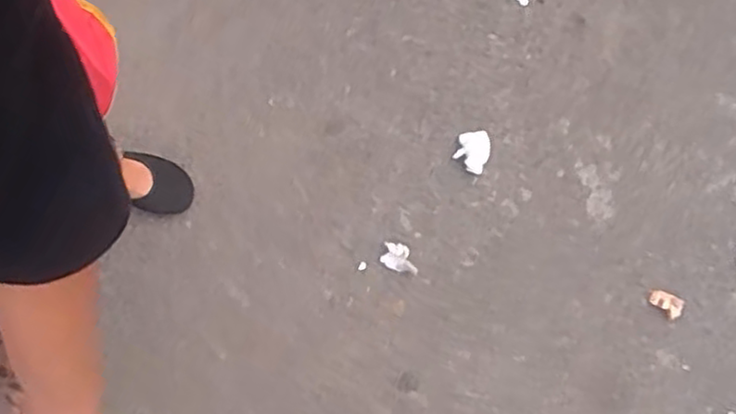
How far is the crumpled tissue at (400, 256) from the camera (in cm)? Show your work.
Edges: (386, 241), (416, 275)
Real size: about 7.7 cm
Size in the image = sqrt((416 - 386)^2 + (275 - 241)^2) = 45 px
Focal length: about 710 px
Distance from the camera = focal length * real size / size in the image = 710 * 7.7 / 45 = 121.5 cm
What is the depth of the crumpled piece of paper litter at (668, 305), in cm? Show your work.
Edges: (652, 290), (681, 315)
Real size: about 6.4 cm
Size in the image = sqrt((681 - 652)^2 + (315 - 290)^2) = 38 px
Distance from the camera = focal length * real size / size in the image = 710 * 6.4 / 38 = 119.6 cm
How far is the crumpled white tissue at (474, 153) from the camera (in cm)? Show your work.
Edges: (477, 130), (477, 176)
Real size: about 8.1 cm
Size in the image = 176 - 130 = 46 px
Distance from the camera = focal length * real size / size in the image = 710 * 8.1 / 46 = 125.0 cm
